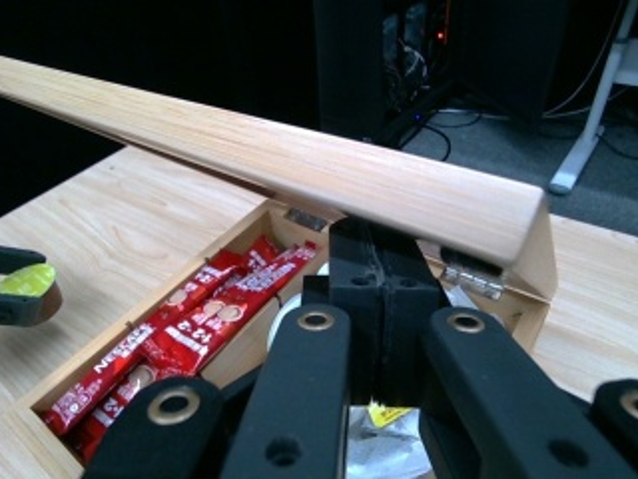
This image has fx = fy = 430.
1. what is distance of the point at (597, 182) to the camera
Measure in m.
1.466 m
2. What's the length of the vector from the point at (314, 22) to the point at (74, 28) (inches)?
28.0 in
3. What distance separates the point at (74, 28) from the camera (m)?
1.087 m
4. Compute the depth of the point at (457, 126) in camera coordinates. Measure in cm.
186.5 cm
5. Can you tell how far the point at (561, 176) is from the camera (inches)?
57.1 in
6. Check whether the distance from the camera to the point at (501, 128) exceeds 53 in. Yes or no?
yes
